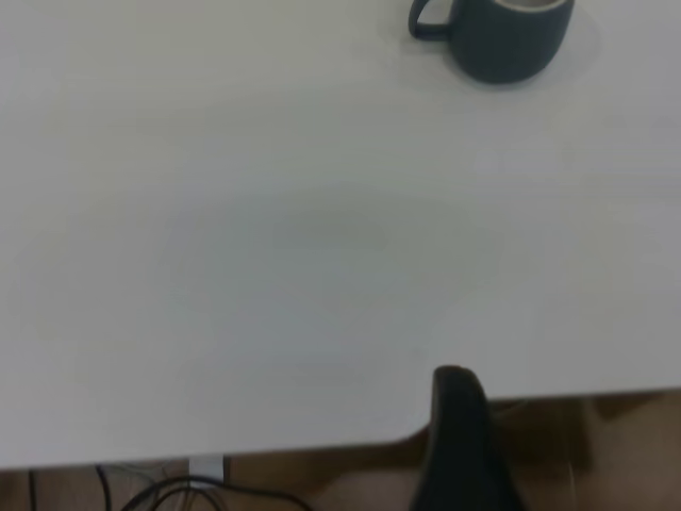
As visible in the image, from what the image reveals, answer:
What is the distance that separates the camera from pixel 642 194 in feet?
1.677

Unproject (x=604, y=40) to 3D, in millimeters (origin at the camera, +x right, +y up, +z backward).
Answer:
(217, 188, -555)

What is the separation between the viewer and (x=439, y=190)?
0.509m

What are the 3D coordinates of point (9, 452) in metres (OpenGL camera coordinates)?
(-0.228, -0.128, -0.443)

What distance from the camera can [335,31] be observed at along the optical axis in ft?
1.807

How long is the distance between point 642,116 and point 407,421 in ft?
1.023

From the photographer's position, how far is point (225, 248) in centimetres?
49.0

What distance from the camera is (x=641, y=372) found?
0.469 m

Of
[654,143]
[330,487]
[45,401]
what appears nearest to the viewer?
[45,401]

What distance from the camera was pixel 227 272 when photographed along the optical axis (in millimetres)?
484

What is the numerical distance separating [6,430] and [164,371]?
11.0cm

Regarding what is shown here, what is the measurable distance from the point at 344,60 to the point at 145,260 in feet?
0.753

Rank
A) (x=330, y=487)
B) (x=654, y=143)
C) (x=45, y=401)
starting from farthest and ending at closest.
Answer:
(x=330, y=487) > (x=654, y=143) > (x=45, y=401)

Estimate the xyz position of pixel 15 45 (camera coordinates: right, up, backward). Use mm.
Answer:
(-272, 179, -538)

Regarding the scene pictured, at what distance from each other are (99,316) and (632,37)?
19.11 inches

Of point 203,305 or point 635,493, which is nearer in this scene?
point 203,305

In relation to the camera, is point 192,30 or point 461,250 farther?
point 192,30

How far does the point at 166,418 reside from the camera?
0.452 metres

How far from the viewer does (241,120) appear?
0.523 meters

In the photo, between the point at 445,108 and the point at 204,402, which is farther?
the point at 445,108

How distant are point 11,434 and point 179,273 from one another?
0.155 m

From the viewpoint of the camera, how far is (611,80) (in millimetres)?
543

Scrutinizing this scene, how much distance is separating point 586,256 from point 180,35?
0.371 metres
